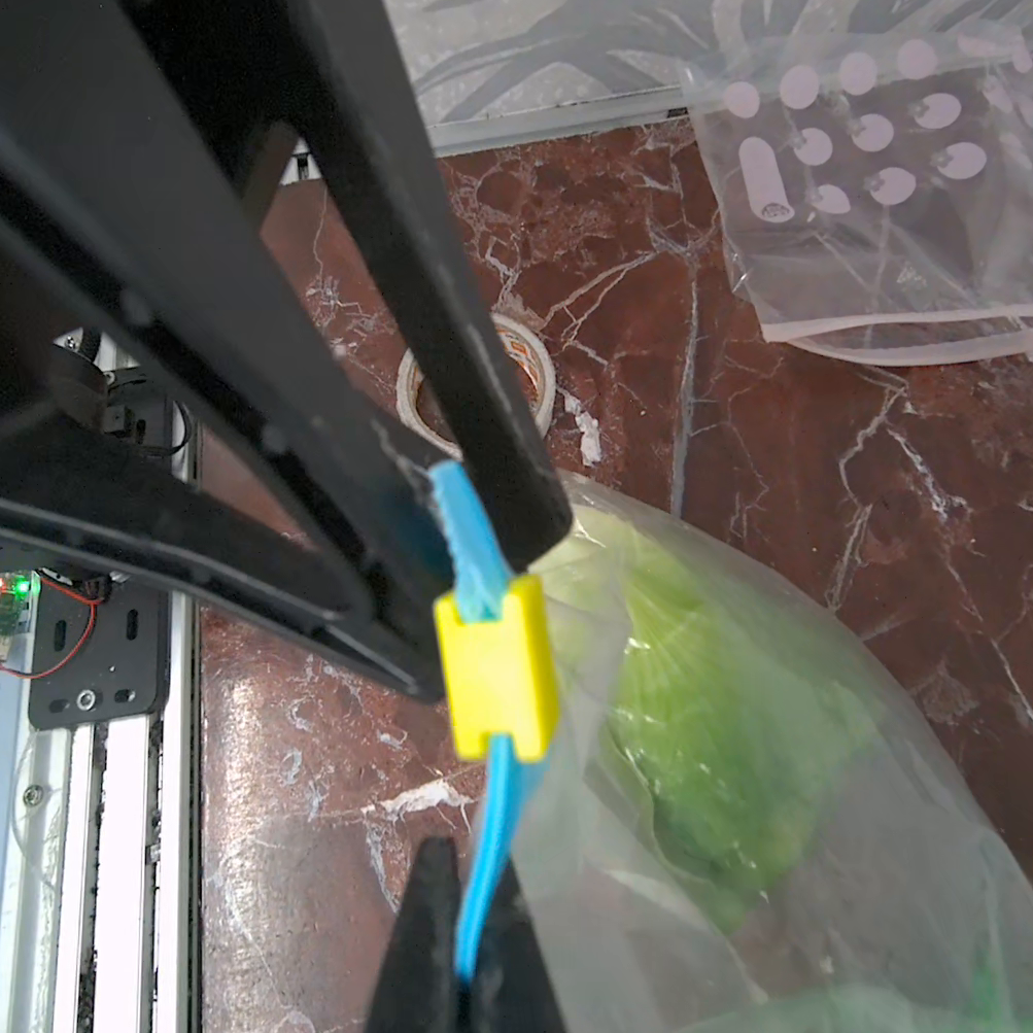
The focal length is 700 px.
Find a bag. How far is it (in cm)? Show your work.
Position in the image: (921, 237)
Edges: (901, 36), (951, 362)
Span in the image = √((951 - 901)² + (362 - 36)²) = 330 px
True span ≈ 21.0 cm
Depth = focal length × true span / span in the image = 700 × 21.0 / 330 = 44.5 cm
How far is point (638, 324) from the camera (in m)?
0.442
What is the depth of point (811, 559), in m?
0.382
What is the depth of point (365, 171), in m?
0.084
